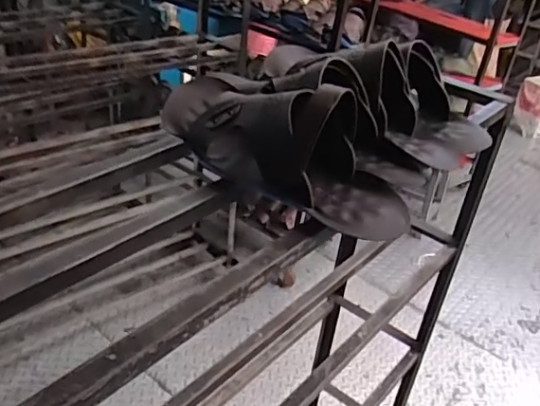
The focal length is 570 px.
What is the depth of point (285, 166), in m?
0.513
